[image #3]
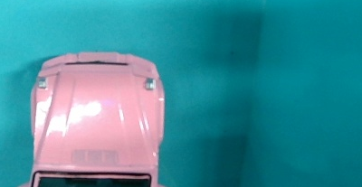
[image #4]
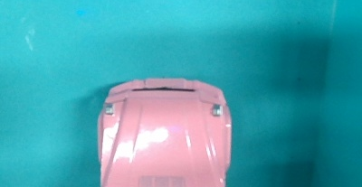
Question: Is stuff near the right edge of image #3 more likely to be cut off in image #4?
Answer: yes

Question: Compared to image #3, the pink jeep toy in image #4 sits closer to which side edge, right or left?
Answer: right

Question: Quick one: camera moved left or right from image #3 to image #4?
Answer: left

